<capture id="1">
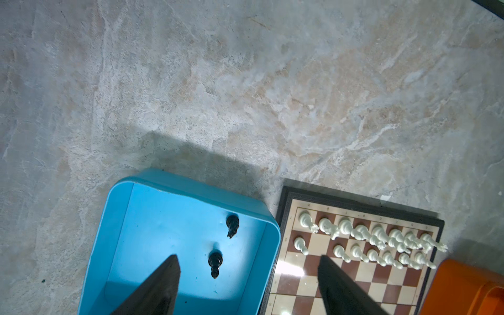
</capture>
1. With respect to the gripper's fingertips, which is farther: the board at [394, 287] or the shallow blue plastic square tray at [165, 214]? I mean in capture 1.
the board
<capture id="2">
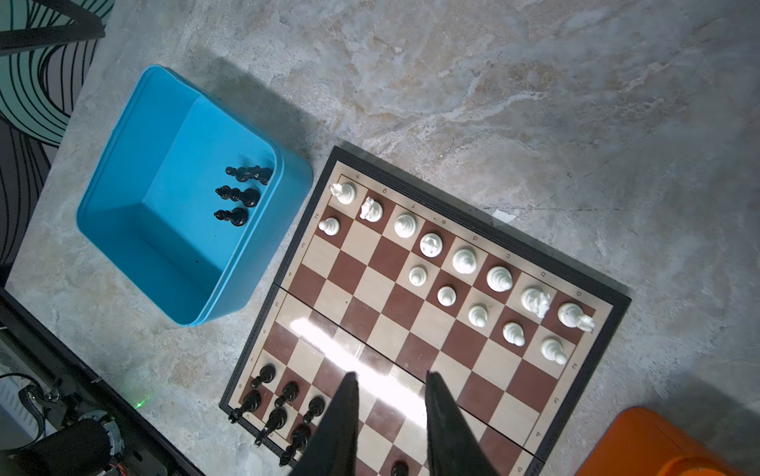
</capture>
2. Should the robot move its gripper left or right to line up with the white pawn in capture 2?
right
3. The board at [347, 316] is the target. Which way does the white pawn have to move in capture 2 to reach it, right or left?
left
